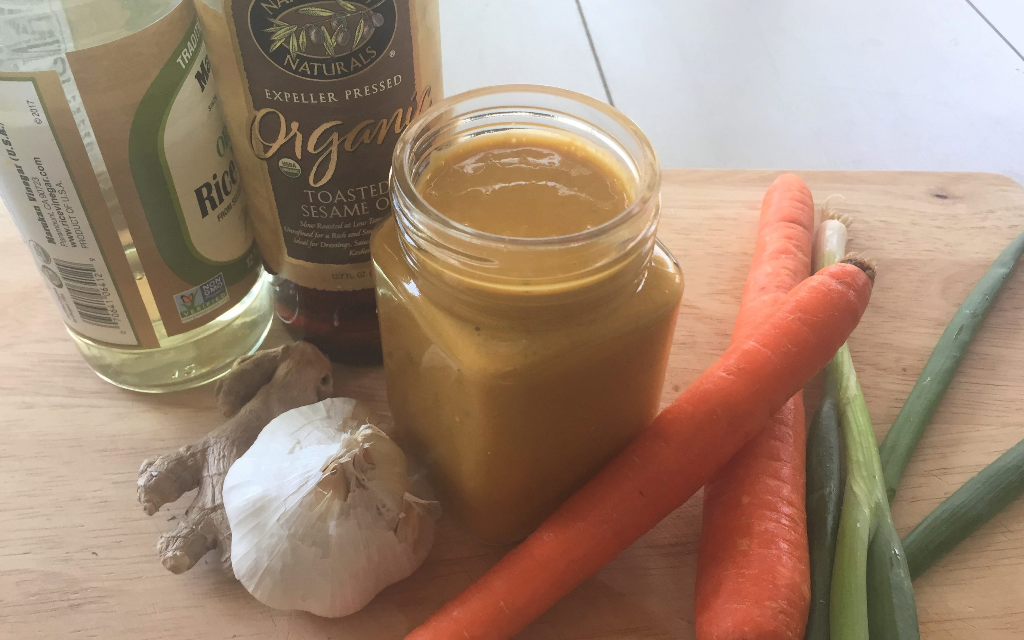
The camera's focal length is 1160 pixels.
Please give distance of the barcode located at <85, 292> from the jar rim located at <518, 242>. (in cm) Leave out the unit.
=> 12.9
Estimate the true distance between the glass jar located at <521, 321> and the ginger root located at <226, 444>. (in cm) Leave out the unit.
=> 9.4
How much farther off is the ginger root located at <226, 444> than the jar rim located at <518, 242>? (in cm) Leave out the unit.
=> 5.4
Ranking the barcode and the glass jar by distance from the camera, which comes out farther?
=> barcode
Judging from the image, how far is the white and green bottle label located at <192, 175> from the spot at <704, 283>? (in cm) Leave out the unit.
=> 16.5
